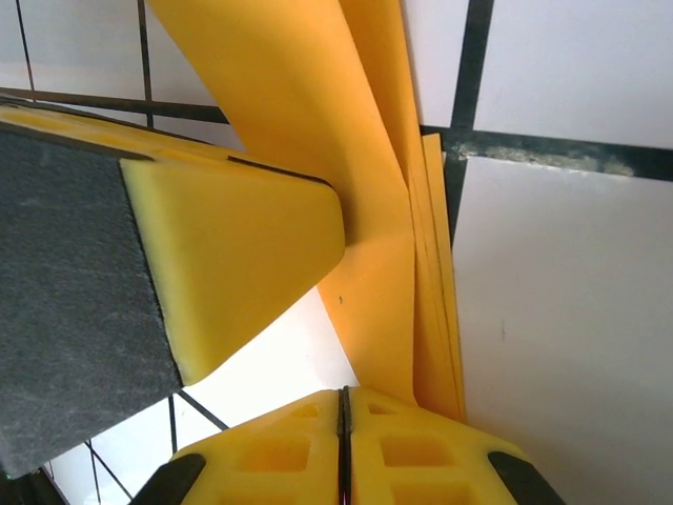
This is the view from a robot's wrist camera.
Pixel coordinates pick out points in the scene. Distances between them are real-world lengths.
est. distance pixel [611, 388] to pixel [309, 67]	7.4cm.
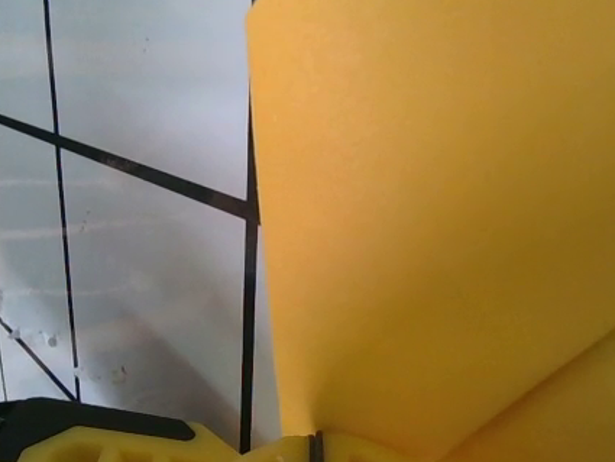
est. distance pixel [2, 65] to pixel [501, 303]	20.5cm.
